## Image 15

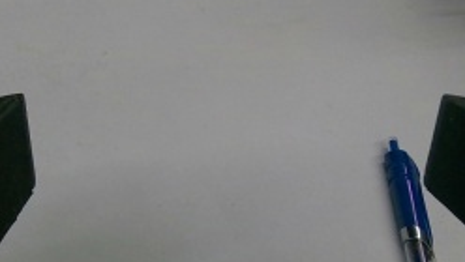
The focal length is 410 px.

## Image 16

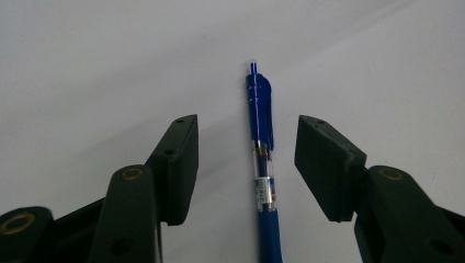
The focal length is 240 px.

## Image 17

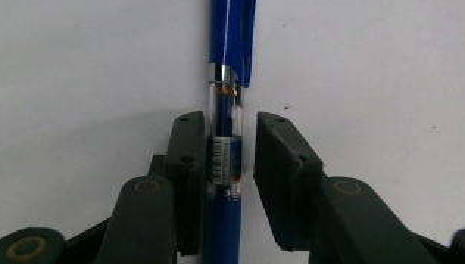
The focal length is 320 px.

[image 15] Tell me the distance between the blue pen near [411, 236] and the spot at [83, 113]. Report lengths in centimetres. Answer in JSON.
{"result_cm": 16.6}
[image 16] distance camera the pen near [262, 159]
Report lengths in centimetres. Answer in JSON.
{"result_cm": 14.8}
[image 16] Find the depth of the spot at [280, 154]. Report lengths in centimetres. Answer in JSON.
{"result_cm": 15.9}
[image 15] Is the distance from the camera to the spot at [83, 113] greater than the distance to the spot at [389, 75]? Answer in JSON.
{"result": false}
